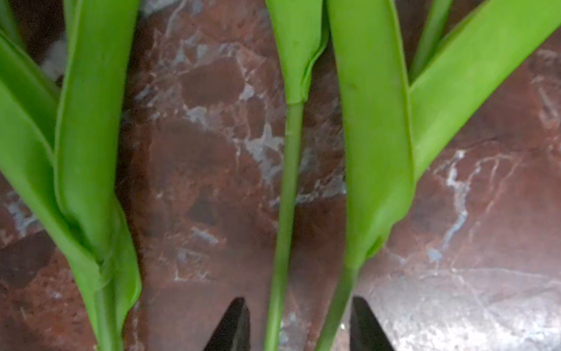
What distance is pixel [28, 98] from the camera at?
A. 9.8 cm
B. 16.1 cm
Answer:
A
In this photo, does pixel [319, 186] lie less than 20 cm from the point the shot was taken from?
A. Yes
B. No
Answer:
A
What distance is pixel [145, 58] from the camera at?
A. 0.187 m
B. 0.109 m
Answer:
B
